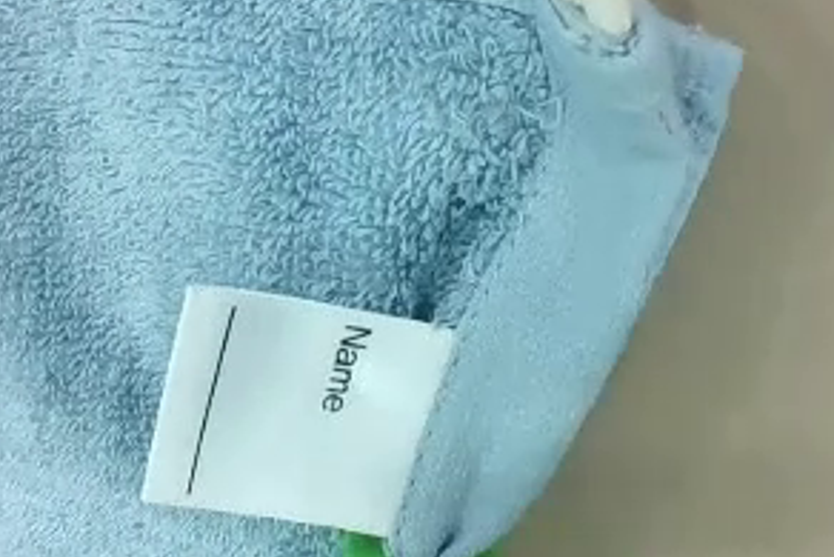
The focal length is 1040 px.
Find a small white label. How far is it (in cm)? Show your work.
Pixel: (298, 404)
Endpoints: (168, 389), (417, 437)
Size in the image = √((417 − 168)² + (437 − 389)²) = 254 px
Real size ≈ 3.6 cm
Depth = focal length × real size ÷ size in the image = 1040 × 3.6 ÷ 254 = 14.7 cm
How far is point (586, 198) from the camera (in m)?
0.129
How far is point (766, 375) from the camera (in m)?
0.141
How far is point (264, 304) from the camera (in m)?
0.139
